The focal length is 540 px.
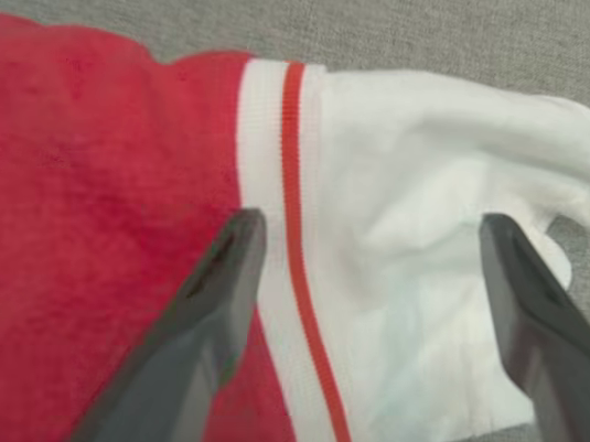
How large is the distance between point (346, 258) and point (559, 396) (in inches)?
3.17

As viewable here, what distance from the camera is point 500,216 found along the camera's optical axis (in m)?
0.098

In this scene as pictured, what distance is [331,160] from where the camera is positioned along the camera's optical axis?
0.472 ft

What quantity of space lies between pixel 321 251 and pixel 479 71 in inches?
3.63

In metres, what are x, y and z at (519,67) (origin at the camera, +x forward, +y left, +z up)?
(0.185, -0.082, 0.056)

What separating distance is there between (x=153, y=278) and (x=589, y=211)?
0.440ft

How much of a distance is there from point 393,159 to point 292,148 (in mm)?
29

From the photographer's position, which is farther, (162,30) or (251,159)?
(162,30)

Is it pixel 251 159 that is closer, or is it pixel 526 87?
pixel 251 159

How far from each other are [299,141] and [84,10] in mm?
85

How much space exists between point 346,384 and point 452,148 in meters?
0.072

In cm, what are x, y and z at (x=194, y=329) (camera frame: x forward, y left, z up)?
(8.1, 1.4, -1.5)

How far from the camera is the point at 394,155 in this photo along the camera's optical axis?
0.485 feet

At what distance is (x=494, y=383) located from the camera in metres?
0.150

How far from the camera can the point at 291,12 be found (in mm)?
178

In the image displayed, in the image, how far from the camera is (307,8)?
179 mm

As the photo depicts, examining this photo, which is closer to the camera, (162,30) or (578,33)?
(162,30)

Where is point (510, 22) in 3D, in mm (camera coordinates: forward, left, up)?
(190, -80, 74)

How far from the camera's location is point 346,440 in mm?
143

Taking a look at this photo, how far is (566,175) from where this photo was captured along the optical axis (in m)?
0.162

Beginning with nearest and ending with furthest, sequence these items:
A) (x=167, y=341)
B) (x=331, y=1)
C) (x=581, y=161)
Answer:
(x=167, y=341), (x=581, y=161), (x=331, y=1)

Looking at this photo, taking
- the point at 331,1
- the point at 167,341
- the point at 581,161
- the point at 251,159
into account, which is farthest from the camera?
the point at 331,1

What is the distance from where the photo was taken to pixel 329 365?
14.3 cm
